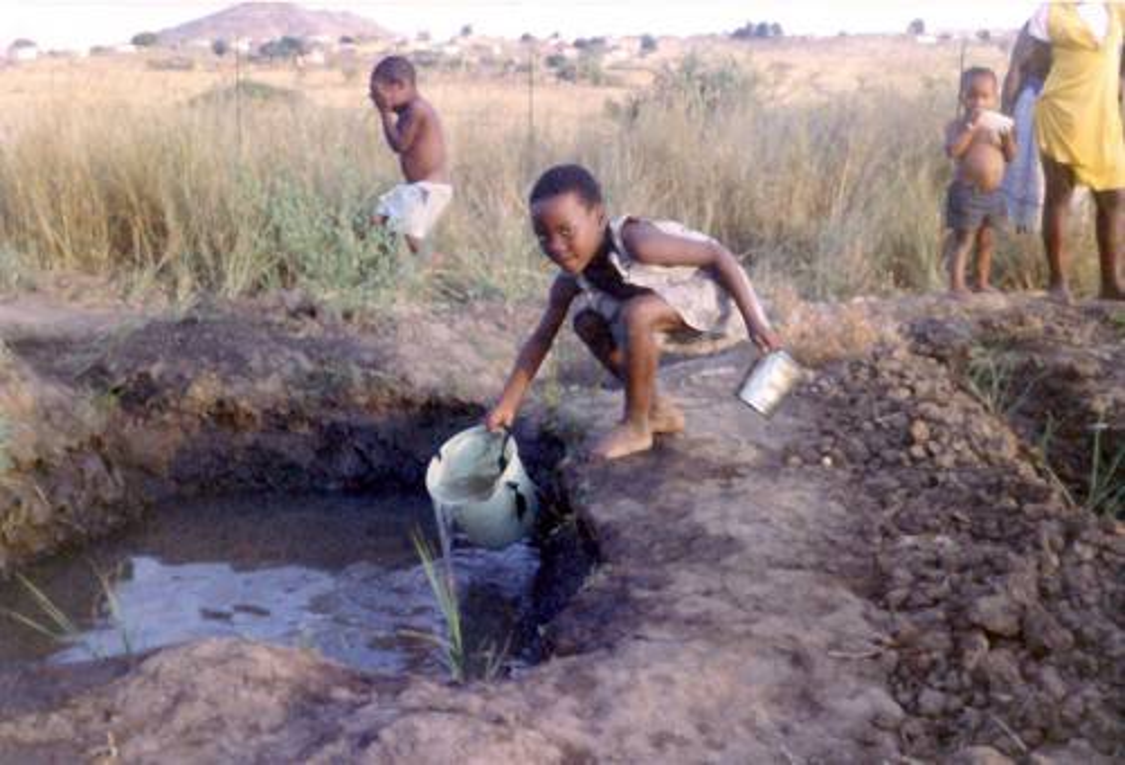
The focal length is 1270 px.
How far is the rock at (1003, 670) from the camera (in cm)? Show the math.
Opposite edges: (978, 673), (1021, 673)
Real size ≈ 8.7 cm
Size in pixels = 1021 - 978 = 43 px
Distance from the camera = focal length · real size / size in pixels = 1270 · 8.7 / 43 = 257.0 cm
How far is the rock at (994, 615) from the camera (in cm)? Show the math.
Opposite edges: (967, 614), (1021, 614)
Real size ≈ 11.6 cm
Size in pixels = 1021 - 967 = 54 px
Distance from the camera = focal length · real size / size in pixels = 1270 · 11.6 / 54 = 272.8 cm
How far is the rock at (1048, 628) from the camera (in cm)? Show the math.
Opposite edges: (1022, 637), (1074, 637)
Real size ≈ 10.9 cm
Size in pixels = 1074 - 1022 = 52 px
Distance from the camera = focal length · real size / size in pixels = 1270 · 10.9 / 52 = 266.2 cm
